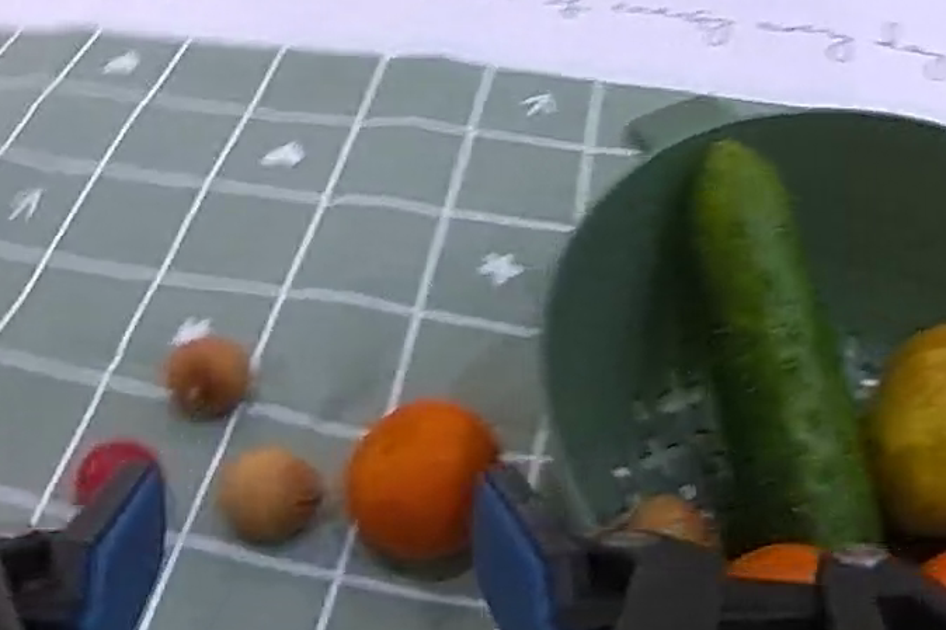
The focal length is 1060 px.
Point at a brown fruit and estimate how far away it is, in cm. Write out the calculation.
Position in the image: (271, 494)
Edge pixels: (219, 477), (319, 518)
Size in pixels = sqrt((319 - 219)^2 + (518 - 477)^2) = 108 px
Actual size ≈ 3.0 cm
Depth = focal length * actual size / size in pixels = 1060 * 3.0 / 108 = 29.4 cm
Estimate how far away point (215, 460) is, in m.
0.317
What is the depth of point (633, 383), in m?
0.301
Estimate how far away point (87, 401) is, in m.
0.338
